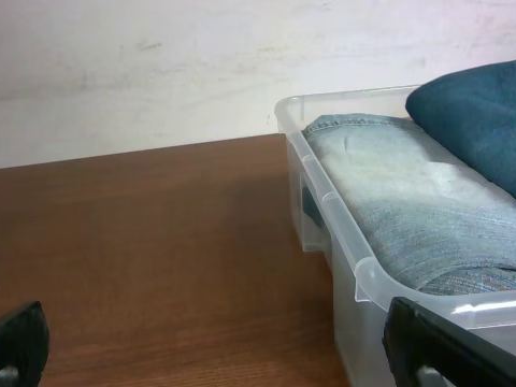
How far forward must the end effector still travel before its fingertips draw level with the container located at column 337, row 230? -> 91 millimeters
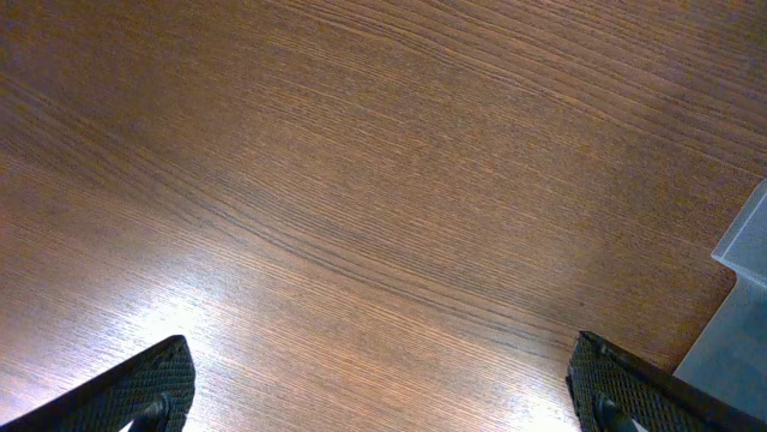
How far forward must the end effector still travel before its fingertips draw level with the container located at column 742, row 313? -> 134 millimeters
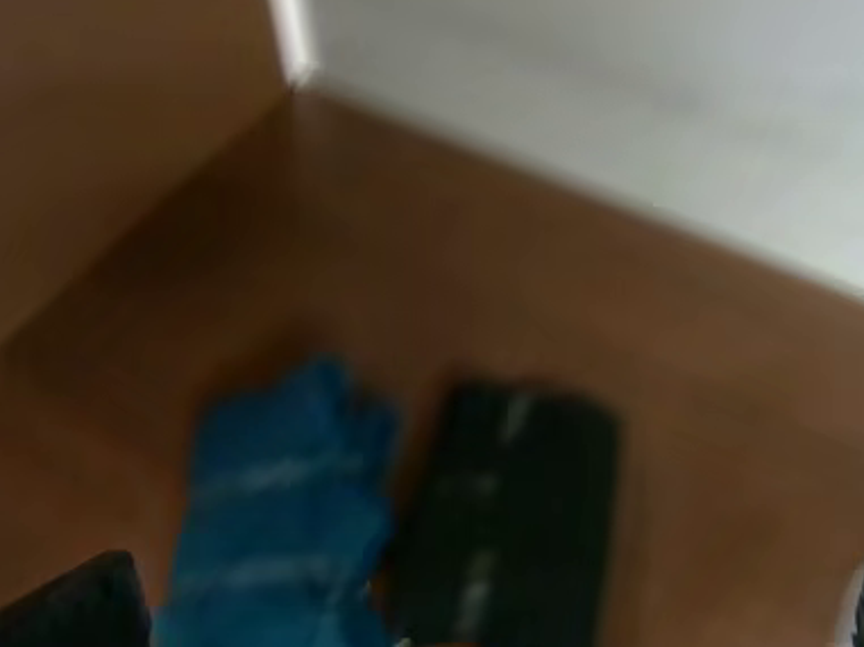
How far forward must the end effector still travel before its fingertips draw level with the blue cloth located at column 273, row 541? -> 269 millimeters
